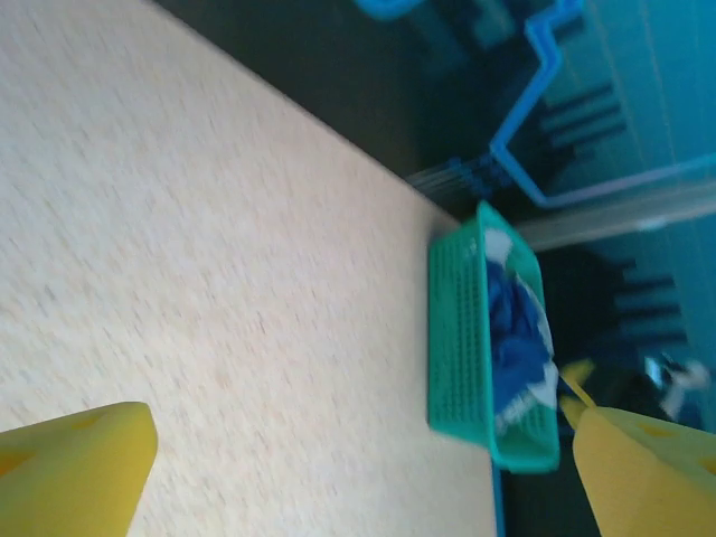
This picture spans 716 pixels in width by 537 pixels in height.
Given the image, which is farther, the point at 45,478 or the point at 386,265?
the point at 386,265

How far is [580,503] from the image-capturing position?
0.668 meters

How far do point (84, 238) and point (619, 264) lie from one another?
2.483 feet

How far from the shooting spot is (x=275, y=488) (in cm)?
37.9

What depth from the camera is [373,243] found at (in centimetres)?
57.1

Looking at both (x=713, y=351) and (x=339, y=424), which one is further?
(x=713, y=351)

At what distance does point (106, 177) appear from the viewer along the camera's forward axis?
318 millimetres

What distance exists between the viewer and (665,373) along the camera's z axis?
19.06 inches

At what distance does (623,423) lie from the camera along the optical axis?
79mm

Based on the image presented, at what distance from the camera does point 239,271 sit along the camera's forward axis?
0.396m

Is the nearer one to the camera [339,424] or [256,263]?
[256,263]

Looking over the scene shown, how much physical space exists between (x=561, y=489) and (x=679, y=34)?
25.23 inches

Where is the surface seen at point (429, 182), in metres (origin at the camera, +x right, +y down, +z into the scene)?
(0.110, -0.131, 0.672)

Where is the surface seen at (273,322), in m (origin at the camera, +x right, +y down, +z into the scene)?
(-0.080, 0.052, 0.415)

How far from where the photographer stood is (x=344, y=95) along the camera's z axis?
0.489m

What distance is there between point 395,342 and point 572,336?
0.362 m

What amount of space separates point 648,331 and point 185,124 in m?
0.709

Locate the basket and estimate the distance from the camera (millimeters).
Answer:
(459, 337), 580 millimeters
